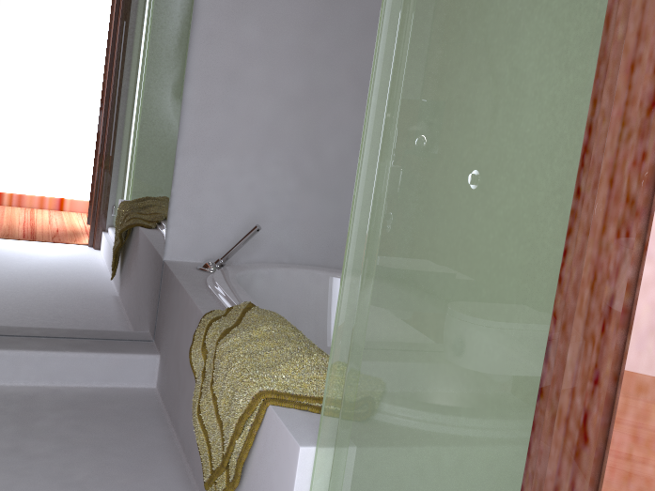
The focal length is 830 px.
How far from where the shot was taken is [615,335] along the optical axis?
0.71 metres

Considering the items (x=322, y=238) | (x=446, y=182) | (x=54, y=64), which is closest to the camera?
(x=446, y=182)

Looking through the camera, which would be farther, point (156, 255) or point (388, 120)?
point (156, 255)

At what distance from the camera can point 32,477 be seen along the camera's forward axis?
2.33 meters

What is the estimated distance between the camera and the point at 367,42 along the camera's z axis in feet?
11.1

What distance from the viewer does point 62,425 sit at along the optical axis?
2701mm

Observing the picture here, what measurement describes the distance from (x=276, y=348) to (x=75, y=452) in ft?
2.78

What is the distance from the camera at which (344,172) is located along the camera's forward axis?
3443 mm

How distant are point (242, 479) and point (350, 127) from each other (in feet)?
5.88

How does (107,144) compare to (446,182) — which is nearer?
(446,182)

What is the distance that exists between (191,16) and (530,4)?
87.2 inches

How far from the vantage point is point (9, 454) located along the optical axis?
8.04 feet

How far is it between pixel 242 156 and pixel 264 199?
0.20 m

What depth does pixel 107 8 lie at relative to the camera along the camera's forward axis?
9.85 feet

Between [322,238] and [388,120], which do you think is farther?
[322,238]

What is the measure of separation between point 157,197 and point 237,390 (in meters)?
1.39

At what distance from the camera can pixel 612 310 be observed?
71 cm

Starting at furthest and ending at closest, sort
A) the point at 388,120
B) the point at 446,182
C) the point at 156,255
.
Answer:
the point at 156,255, the point at 388,120, the point at 446,182

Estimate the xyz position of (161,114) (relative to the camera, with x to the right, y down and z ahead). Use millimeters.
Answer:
(-623, -494, 3135)

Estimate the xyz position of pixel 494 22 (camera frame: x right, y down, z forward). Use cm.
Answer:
(24, -32, 118)

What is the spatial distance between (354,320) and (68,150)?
1840 millimetres

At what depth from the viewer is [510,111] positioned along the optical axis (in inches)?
44.3

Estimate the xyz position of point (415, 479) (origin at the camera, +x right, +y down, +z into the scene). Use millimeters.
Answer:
(137, 362, 1299)
